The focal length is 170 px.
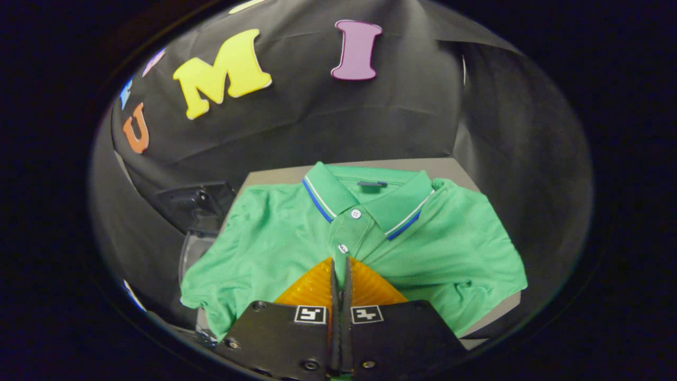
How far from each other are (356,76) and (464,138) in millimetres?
407

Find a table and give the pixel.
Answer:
(449,169)

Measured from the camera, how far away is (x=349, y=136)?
1.912 ft

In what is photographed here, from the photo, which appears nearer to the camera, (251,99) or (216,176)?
(251,99)

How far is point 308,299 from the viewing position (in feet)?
0.257

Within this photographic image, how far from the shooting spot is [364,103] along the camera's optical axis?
475 millimetres

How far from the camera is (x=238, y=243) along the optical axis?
0.541ft

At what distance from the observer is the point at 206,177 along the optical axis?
613 mm

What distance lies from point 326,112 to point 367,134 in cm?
17.4

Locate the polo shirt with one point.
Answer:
[275,248]

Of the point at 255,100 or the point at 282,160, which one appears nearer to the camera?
the point at 255,100

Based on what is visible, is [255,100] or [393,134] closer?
[255,100]

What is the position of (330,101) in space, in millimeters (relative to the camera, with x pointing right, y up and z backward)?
(-41, 328, -467)

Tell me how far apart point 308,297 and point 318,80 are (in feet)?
1.819

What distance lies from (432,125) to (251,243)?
2.020ft

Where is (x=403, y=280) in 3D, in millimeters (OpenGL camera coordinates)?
(50, -84, -116)

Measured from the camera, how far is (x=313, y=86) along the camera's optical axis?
0.413 meters

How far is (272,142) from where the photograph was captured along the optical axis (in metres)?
0.553

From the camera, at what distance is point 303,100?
45.0cm

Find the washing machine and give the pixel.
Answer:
(198, 209)
